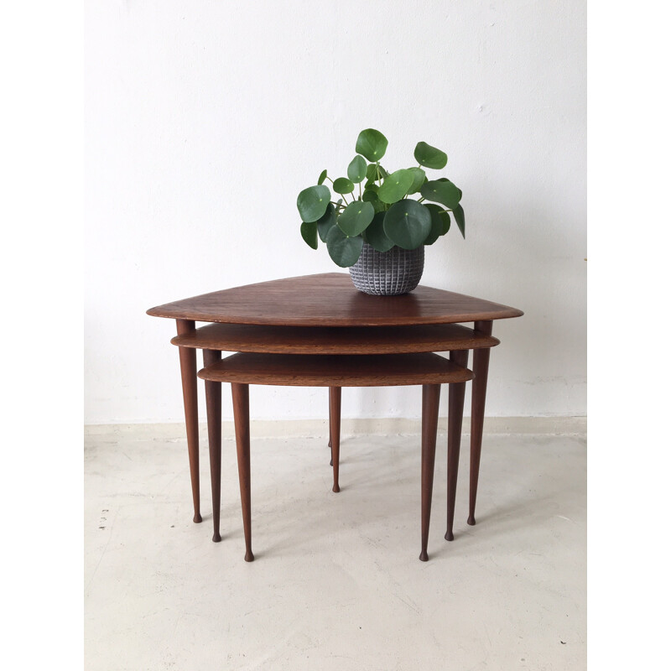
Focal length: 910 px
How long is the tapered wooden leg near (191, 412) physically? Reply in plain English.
It's about 0.41 meters long.
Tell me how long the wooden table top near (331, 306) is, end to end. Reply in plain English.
Roughly 0.72 meters.
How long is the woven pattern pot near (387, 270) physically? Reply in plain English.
Around 0.15 meters, longest side.
